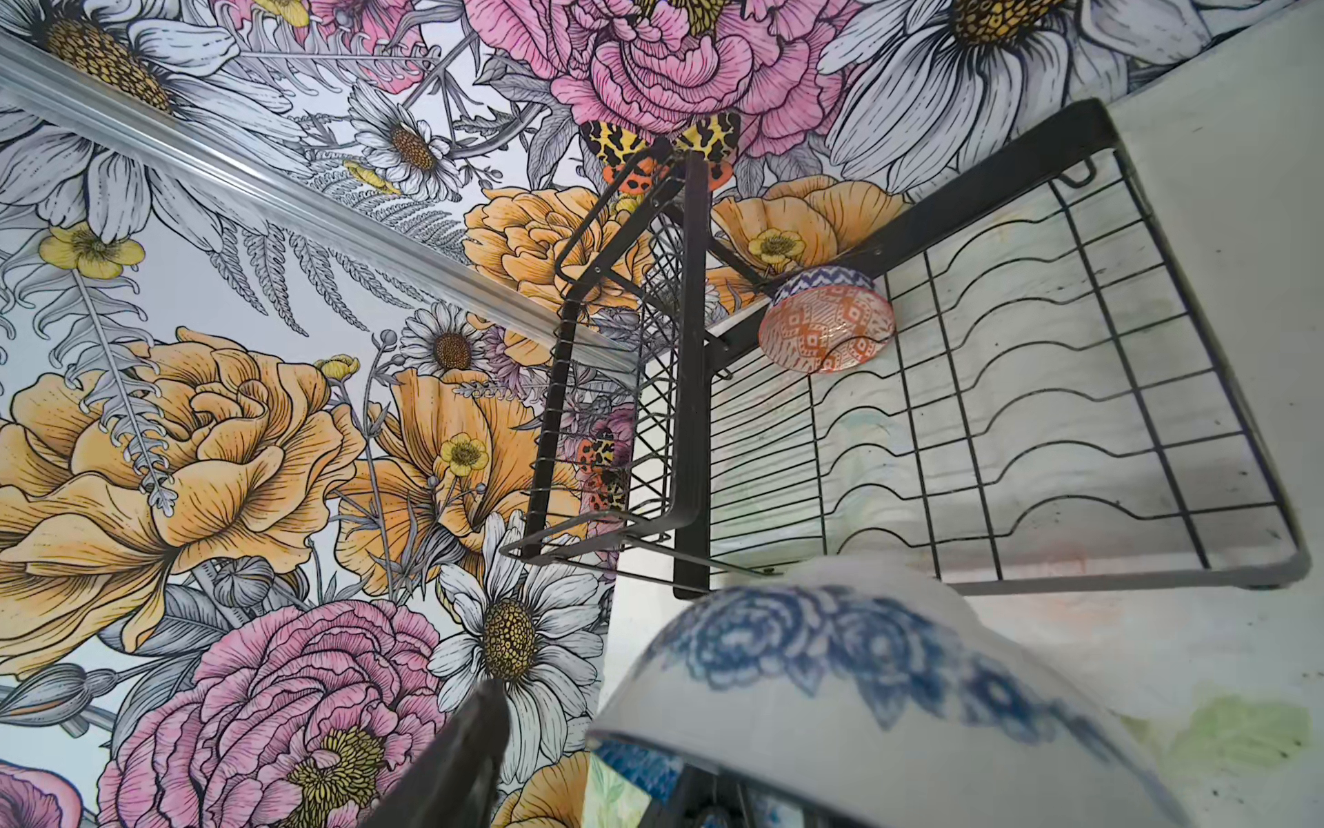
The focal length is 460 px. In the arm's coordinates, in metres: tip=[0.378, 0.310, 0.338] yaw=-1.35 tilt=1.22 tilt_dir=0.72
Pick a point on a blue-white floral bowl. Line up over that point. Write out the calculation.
Blue-white floral bowl: pixel (834, 679)
Going straight down, the gripper lands at: (1109, 710)
Offset right in the picture ≈ 0.036 m, ignoring height (the point only appears left of the landing spot because of the viewpoint)
Offset up in the picture ≈ 0.002 m
Picture right, in the arm's axes = (cos(yaw), sin(yaw)) = (cos(-1.35), sin(-1.35)) = (0.219, -0.976)
Picture up, in the arm's axes = (-sin(yaw), cos(yaw)) = (0.976, 0.219)
Move = offset right × picture right + offset up × picture up = 0.036 × (0.219, -0.976) + 0.002 × (0.976, 0.219) = (0.010, -0.035) m
Target = tip + move = (0.378, 0.310) + (0.010, -0.035) = (0.388, 0.275) m
Length of the move = √(0.010² + (-0.035)²) = 0.036 m
Lined up before moving (within 0.02 m)? 0.036 ≥ 0.02, so no
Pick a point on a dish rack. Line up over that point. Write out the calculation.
Dish rack: pixel (1041, 452)
Going straight down, the gripper lands at: (1109, 710)
Offset right in the picture ≈ 0.020 m, ignoring height (the point only appears left of the landing spot because of the viewpoint)
Offset up in the picture ≈ 0.141 m
Picture right, in the arm's axes = (cos(yaw), sin(yaw)) = (cos(-1.35), sin(-1.35)) = (0.219, -0.976)
Picture up, in the arm's axes = (-sin(yaw), cos(yaw)) = (0.976, 0.219)
Move = offset right × picture right + offset up × picture up = 0.020 × (0.219, -0.976) + 0.141 × (0.976, 0.219) = (0.142, 0.011) m
Target = tip + move = (0.378, 0.310) + (0.142, 0.011) = (0.520, 0.321) m
Length of the move = √(0.142² + 0.011²) = 0.142 m
Lined up before moving (within 0.02 m)? 0.142 ≥ 0.02, so no
